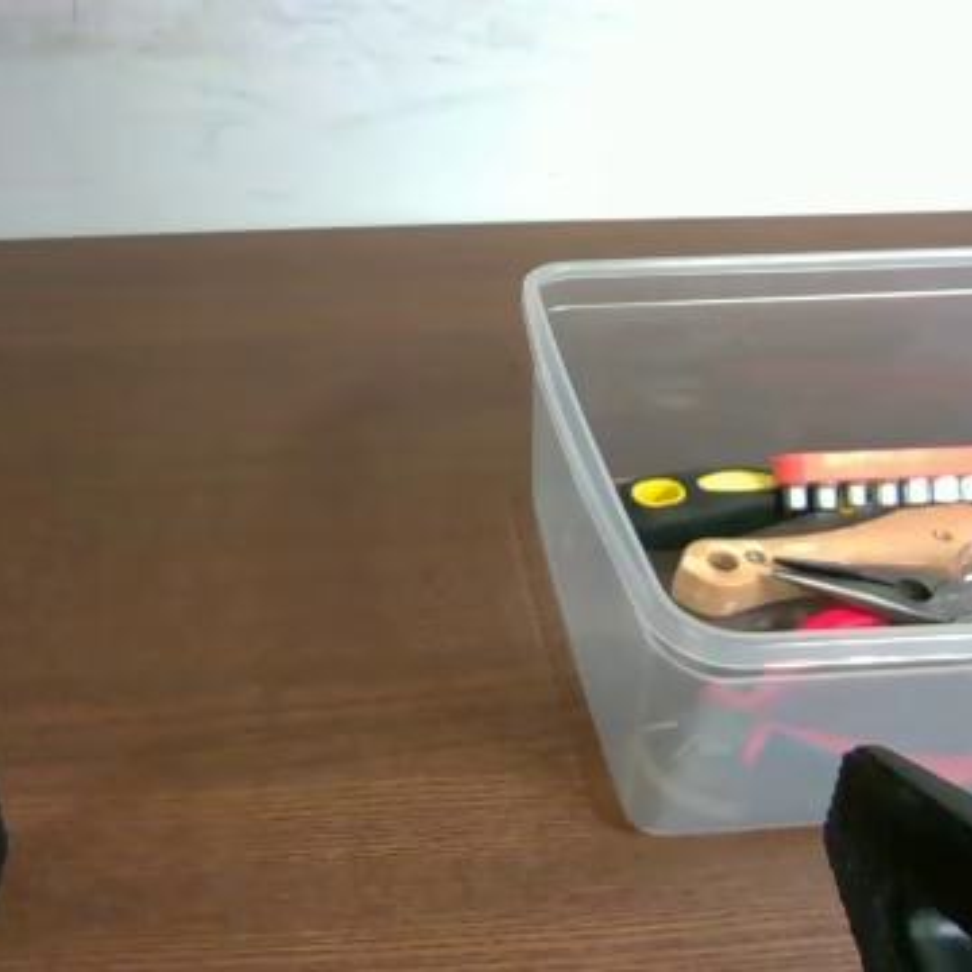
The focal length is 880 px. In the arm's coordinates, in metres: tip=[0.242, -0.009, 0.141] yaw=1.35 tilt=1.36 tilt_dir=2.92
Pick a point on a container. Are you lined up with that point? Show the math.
Container: at (727, 360)
Where the gripper would land if lowered straight down: below the image
Error right in the image ≈ 0.120 m
Error up in the image ≈ 0.248 m
Image right, in the arm's axes = (cos(yaw), sin(yaw)) = (cos(1.35), sin(1.35)) = (0.219, 0.976)
Image up, in the arm's axes = (-sin(yaw), cos(yaw)) = (-0.976, 0.219)
Move = error right * image right + error up * image up = 0.120 * (0.219, 0.976) + 0.248 * (-0.976, 0.219) = (-0.216, 0.171) m
Target = tip + move = (0.242, -0.009) + (-0.216, 0.171) = (0.026, 0.162) m
Length of the move = sqrt((-0.216)^2 + 0.171^2) = 0.275 m
Lined up (within 0.02 m)? 0.275 >= 0.02, so no
